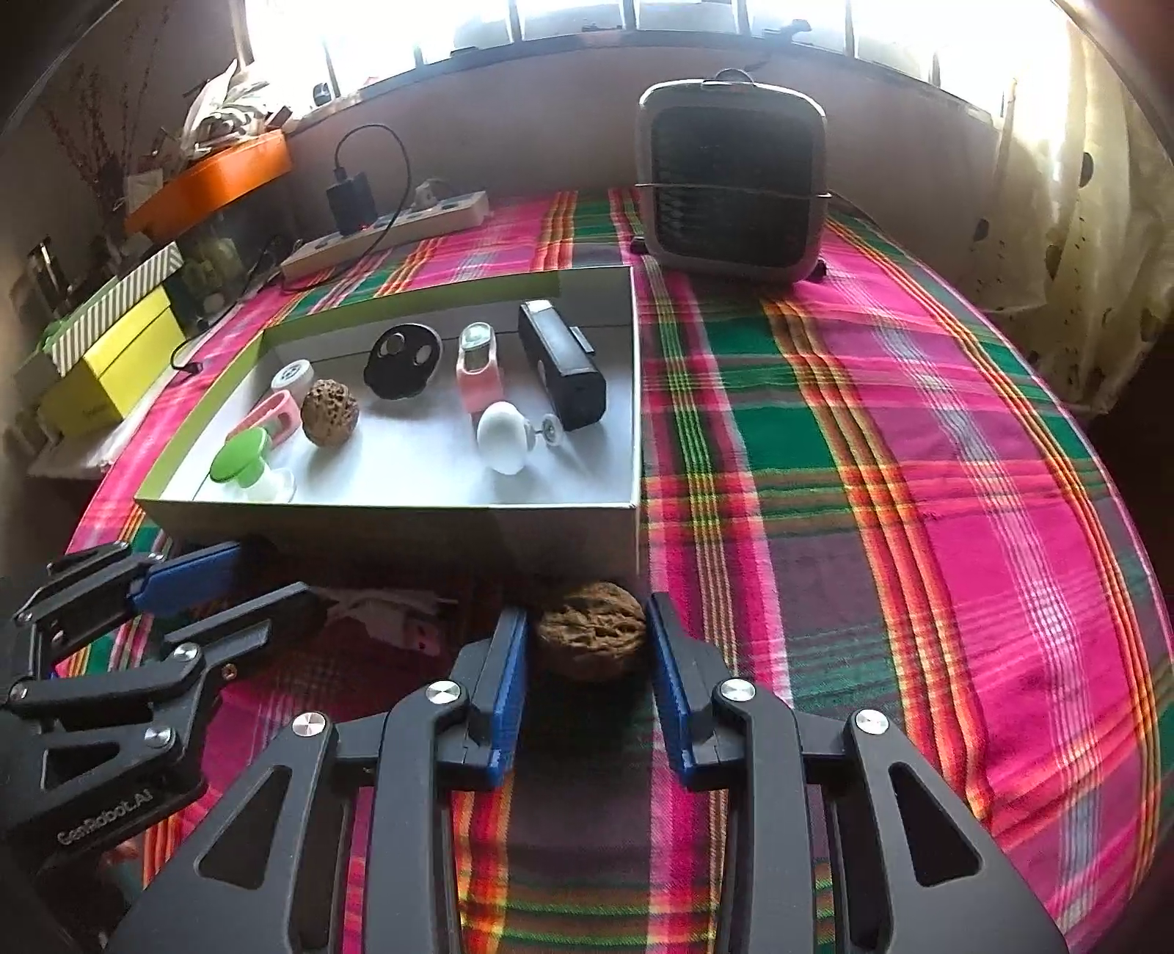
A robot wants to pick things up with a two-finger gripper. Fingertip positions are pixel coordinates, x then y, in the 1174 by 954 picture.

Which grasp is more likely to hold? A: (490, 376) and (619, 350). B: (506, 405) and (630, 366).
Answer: A

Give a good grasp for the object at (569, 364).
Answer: [[506, 379], [606, 350]]

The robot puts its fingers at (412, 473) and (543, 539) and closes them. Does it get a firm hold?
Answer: No

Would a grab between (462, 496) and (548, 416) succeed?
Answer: No

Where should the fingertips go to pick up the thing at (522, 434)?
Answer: [[470, 445], [557, 468]]

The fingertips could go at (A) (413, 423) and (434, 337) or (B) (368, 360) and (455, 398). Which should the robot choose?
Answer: B

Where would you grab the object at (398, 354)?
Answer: [[345, 380], [483, 375]]

